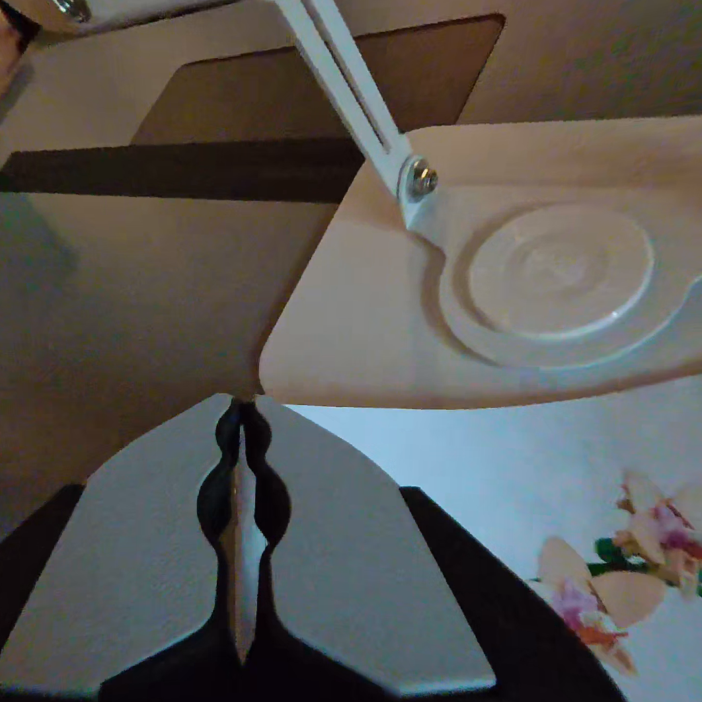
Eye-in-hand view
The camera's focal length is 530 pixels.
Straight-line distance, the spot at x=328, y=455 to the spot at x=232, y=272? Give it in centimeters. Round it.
22 cm
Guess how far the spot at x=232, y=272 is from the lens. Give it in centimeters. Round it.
31 cm
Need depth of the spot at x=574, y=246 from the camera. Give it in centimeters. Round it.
23 cm
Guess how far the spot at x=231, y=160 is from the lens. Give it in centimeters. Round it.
36 cm
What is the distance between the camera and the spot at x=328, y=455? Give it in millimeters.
101 mm
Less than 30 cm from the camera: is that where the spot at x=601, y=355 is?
yes
